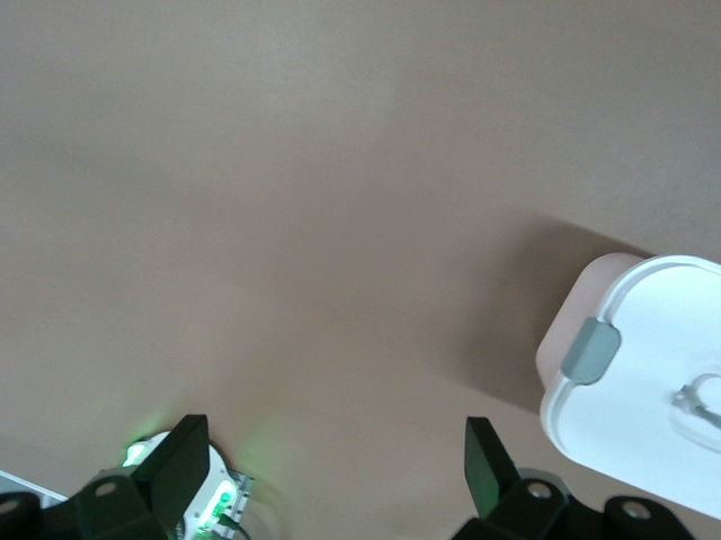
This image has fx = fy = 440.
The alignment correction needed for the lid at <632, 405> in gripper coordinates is 0.278 m right and 0.091 m down.
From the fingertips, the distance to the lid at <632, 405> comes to 0.392 m.
